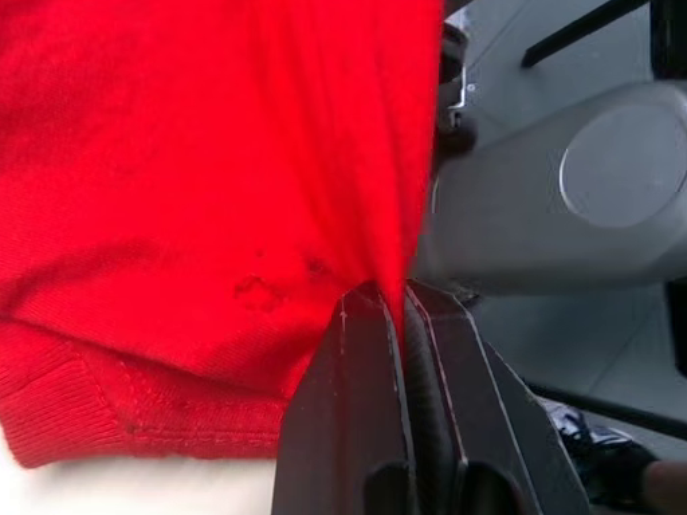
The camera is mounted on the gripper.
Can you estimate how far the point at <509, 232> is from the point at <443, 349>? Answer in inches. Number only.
8.6
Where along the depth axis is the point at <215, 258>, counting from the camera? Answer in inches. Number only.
4.2
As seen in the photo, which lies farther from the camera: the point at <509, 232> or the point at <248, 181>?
point at <509, 232>
